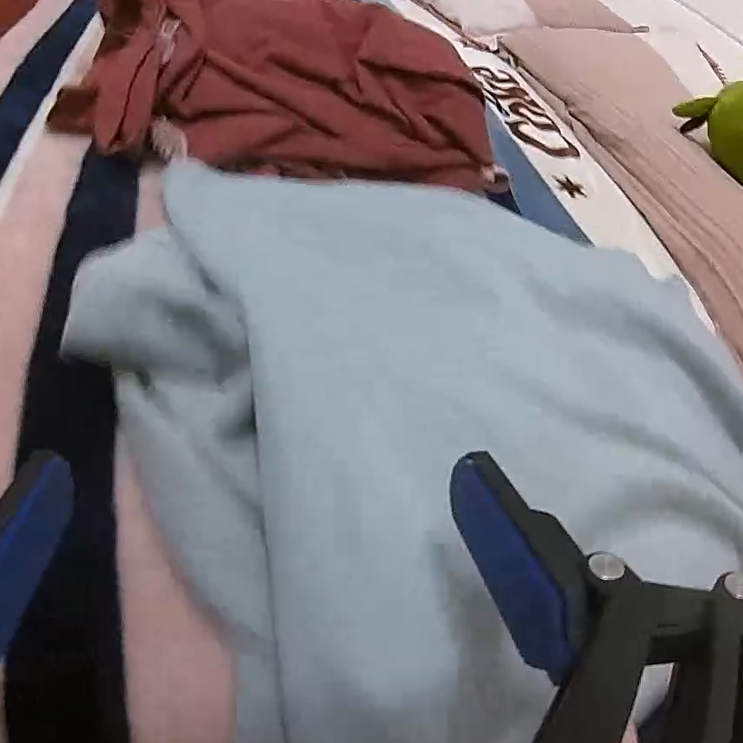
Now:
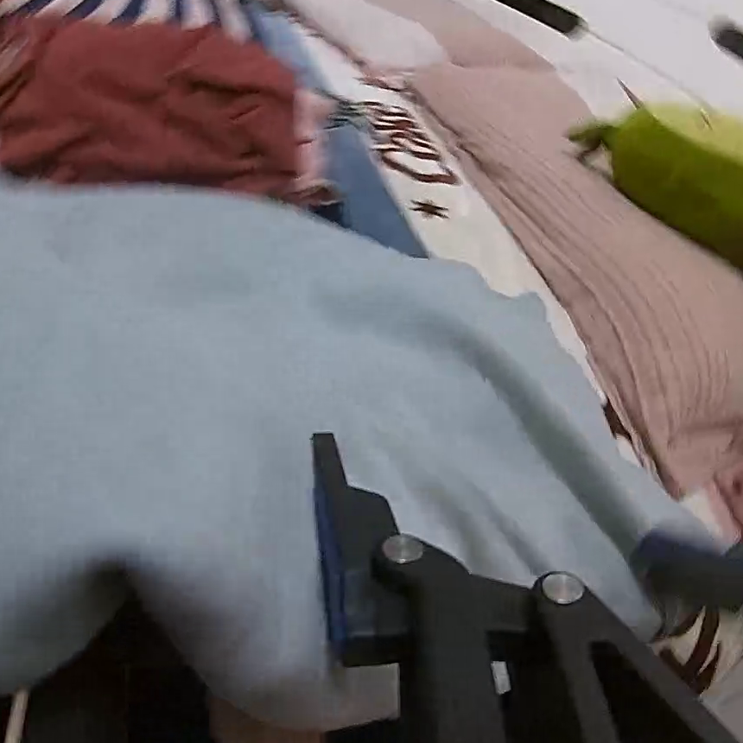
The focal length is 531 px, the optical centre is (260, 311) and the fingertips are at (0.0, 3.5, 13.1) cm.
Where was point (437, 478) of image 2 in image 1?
[679, 470]
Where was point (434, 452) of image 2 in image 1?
[673, 446]
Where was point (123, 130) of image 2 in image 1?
[321, 119]
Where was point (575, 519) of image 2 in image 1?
out of view
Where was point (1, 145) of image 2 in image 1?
[189, 138]
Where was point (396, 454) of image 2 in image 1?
[647, 449]
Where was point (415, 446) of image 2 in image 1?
[659, 441]
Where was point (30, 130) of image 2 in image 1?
[223, 121]
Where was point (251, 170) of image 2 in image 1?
[453, 163]
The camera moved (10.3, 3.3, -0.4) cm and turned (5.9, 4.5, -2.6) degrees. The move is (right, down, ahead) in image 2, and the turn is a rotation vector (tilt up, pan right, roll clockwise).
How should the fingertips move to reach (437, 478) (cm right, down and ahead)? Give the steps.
Match in image 1: (679, 470)
Lens distortion: too large to triangulate
Depth ≈ 18.5 cm
Right of the camera ≈ 6.7 cm
Down from the camera ≈ 6.3 cm
From the fingertips = (right, down, depth) − fingertips = (6.7, 6.3, 18.5) − (0.0, 3.5, 13.1) = (6.7, 2.8, 5.4) cm
Between the fingers? no
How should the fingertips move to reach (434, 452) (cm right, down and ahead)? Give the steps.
Match in image 1: (673, 446)
Lens distortion: too large to triangulate
Depth ≈ 19.8 cm
Right of the camera ≈ 6.9 cm
Down from the camera ≈ 5.6 cm
From the fingertips = (right, down, depth) − fingertips = (6.9, 5.6, 19.8) − (0.0, 3.5, 13.1) = (6.9, 2.1, 6.7) cm
Between the fingers? no
